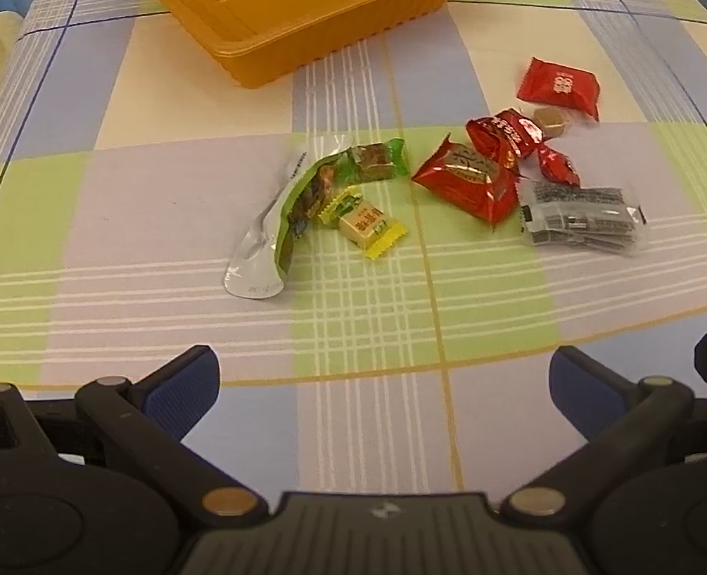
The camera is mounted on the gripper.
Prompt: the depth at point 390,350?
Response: 28.1 cm

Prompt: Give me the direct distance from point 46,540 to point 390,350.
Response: 23.7 cm

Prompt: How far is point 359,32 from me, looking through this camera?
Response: 38.7 cm

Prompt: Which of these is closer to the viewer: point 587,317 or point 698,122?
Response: Point 587,317

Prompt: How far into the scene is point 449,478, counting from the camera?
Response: 24.9 cm

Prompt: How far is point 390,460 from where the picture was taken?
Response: 25.2 cm

